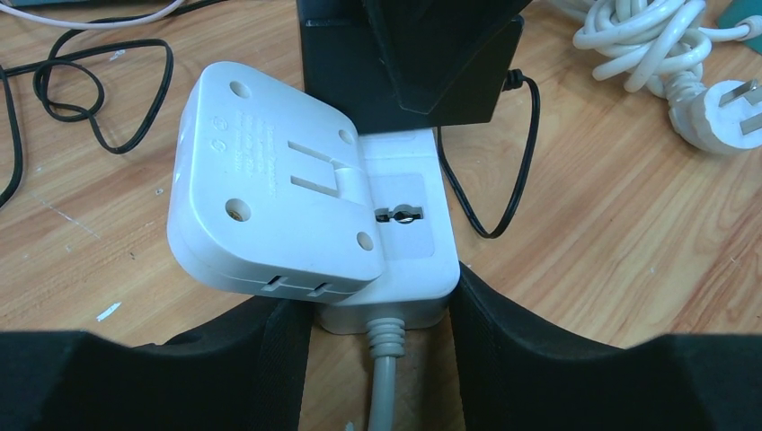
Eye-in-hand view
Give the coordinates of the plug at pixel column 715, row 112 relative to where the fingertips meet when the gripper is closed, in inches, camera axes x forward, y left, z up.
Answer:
1.2, -6.1, 2.7
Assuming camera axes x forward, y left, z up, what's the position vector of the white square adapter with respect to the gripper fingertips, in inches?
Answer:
-1.9, 0.8, 0.8
